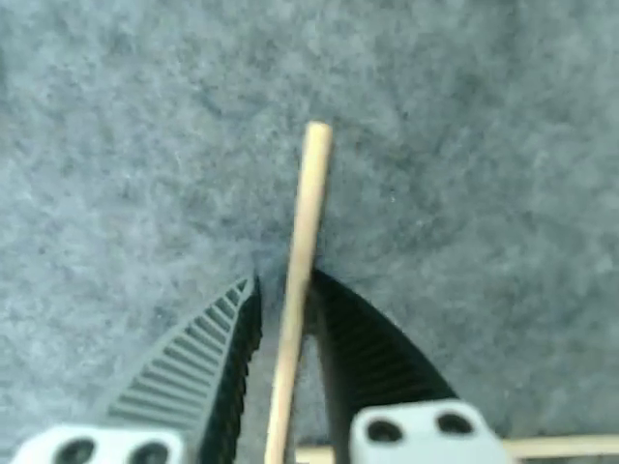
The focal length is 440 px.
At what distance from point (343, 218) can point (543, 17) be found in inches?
2.53

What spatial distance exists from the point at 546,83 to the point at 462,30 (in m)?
0.02

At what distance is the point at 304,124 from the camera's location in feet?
0.35

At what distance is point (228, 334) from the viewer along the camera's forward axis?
10.1 cm

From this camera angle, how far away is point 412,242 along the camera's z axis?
117 millimetres

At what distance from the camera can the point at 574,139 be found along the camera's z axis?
10.7cm

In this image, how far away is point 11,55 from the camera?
4.04 inches

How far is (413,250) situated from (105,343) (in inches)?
3.70

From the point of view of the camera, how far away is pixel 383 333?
9.7cm

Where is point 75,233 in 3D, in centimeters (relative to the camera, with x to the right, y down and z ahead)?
(-6.3, 0.0, 11.9)

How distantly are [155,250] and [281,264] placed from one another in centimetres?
3.5

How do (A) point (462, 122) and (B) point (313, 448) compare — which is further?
(B) point (313, 448)

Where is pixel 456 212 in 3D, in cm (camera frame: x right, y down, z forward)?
(3.9, -0.6, 11.4)

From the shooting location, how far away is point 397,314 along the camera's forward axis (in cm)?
12.5

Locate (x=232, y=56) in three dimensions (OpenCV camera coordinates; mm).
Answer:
(-18, -42, 102)

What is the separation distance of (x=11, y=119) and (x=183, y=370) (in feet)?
0.25

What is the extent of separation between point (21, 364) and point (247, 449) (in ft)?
0.24

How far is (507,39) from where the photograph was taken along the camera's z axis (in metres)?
0.10

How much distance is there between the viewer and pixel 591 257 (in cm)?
11.8
